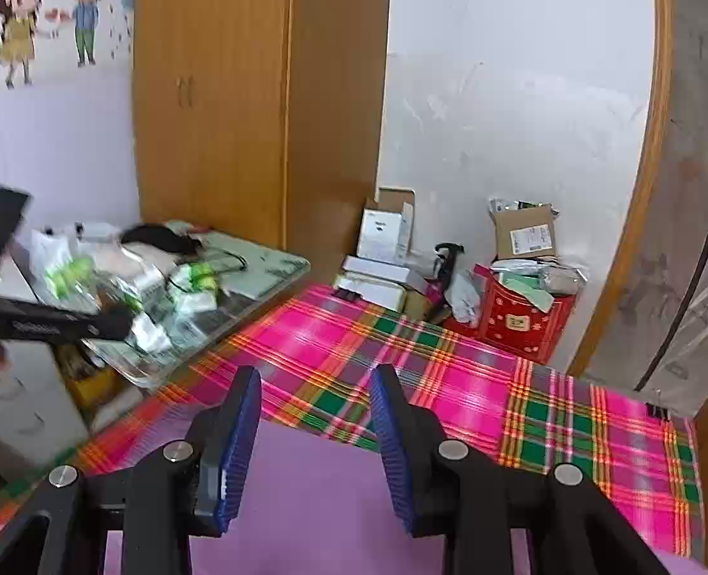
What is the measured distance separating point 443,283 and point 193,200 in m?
0.96

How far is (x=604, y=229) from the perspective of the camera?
112.8cm

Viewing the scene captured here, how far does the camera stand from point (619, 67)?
0.89 metres

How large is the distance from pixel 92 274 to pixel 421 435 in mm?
1007

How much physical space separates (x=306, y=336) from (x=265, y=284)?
40.4cm

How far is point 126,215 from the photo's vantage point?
145.5 centimetres

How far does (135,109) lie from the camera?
1.25 m

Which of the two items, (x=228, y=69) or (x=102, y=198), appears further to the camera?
(x=102, y=198)

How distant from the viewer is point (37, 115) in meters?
0.96

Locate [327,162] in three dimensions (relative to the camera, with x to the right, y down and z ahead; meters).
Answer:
(-0.080, -0.390, 1.186)

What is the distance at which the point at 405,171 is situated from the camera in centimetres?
144.3

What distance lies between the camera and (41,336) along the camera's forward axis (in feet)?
0.64

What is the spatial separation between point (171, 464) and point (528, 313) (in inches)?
46.29

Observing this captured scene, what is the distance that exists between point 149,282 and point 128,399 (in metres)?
0.75

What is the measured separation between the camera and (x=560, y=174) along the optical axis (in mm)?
1147

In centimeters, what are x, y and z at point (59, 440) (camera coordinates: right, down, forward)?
(-97.4, 53.6, 97.6)

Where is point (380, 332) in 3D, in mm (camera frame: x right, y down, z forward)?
(44, 73, 640)

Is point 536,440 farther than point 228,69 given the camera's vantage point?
No

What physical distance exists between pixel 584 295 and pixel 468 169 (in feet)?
2.03

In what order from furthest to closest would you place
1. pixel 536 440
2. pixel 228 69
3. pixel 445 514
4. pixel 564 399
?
pixel 228 69 → pixel 564 399 → pixel 536 440 → pixel 445 514

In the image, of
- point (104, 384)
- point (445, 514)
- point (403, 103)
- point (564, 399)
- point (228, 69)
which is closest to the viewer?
point (445, 514)

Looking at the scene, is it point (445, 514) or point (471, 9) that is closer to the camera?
point (445, 514)

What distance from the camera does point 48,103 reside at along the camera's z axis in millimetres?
979
